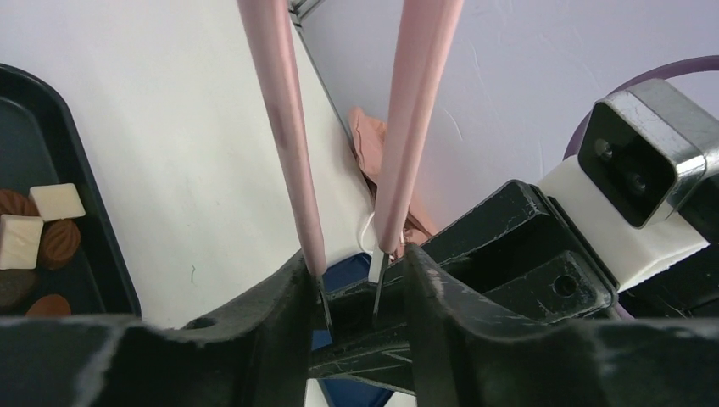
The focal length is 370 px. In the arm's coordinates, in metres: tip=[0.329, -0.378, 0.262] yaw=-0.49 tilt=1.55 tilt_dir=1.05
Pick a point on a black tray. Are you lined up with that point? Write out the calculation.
Black tray: at (43, 160)
Going straight down, the gripper lands at: (120, 359)
Error right in the picture ≈ -0.109 m
Error up in the picture ≈ 0.129 m
Picture right, in the arm's axes = (cos(yaw), sin(yaw)) = (cos(-0.49), sin(-0.49)) = (0.882, -0.471)
Picture up, in the arm's axes = (-sin(yaw), cos(yaw)) = (0.471, 0.882)
Move = error right * picture right + error up * picture up = -0.109 * (0.882, -0.471) + 0.129 * (0.471, 0.882) = (-0.035, 0.165) m
Target = tip + move = (0.329, -0.378) + (-0.035, 0.165) = (0.294, -0.213) m
Length of the move = sqrt((-0.035)^2 + 0.165^2) = 0.169 m
Lined up (within 0.02 m)? 0.169 >= 0.02, so no
